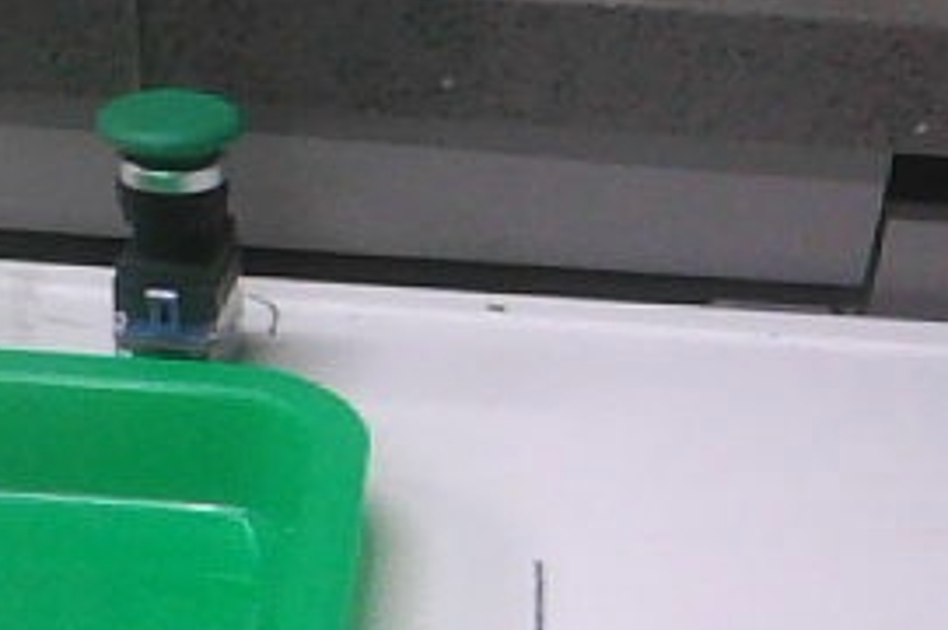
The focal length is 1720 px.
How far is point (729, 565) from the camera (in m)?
0.42
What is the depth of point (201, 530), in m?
0.42
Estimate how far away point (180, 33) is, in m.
0.50
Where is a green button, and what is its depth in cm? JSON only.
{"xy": [162, 127], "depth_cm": 44.6}
